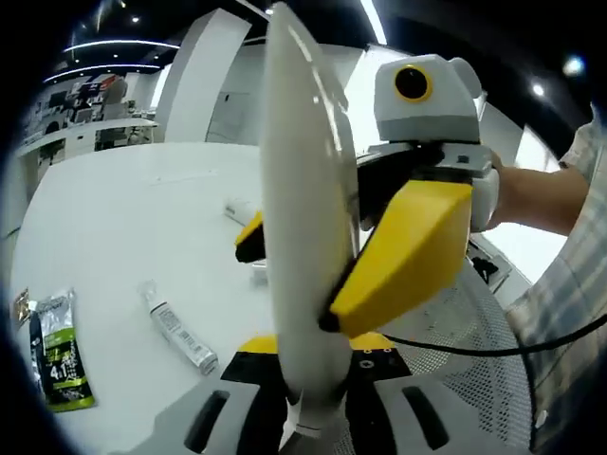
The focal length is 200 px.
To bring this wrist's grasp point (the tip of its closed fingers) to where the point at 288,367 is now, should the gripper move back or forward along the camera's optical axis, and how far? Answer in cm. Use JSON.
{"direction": "back", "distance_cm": 6.5}

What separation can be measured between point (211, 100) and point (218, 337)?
298.3 centimetres

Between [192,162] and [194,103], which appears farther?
[194,103]

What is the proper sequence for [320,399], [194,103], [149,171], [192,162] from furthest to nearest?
[194,103]
[192,162]
[149,171]
[320,399]

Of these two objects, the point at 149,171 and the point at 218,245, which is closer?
the point at 218,245

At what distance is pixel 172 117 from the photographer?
166.7 centimetres

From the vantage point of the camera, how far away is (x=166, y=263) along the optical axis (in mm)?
234

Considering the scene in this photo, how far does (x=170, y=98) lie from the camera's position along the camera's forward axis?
5.066ft

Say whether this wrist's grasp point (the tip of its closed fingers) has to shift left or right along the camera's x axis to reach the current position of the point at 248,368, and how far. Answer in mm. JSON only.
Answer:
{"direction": "left", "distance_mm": 25}

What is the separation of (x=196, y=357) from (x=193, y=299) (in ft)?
0.309

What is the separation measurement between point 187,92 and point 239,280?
107.35 inches

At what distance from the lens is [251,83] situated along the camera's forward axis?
238.4cm

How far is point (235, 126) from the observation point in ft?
8.910

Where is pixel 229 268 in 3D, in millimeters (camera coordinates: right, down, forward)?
(-126, 44, 282)

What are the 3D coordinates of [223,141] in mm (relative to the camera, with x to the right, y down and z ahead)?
(-1517, -1666, 2870)

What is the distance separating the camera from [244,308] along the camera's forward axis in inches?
9.27

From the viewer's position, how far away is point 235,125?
8.884ft

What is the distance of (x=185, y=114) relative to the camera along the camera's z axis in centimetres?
180.7

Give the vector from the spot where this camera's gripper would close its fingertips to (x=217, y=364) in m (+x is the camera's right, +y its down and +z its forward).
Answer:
(-0.092, 0.074, 0.031)

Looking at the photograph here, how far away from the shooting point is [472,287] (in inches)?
7.75

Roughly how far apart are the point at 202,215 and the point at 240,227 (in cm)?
8.7

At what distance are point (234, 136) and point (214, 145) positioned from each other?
221.9cm

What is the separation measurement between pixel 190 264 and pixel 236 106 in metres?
3.391

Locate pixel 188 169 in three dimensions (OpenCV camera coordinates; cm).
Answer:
(-42.0, -23.8, 55.2)

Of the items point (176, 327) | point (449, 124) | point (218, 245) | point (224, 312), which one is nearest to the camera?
point (449, 124)

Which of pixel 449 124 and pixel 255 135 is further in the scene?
pixel 255 135

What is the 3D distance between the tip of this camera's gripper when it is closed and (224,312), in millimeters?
146
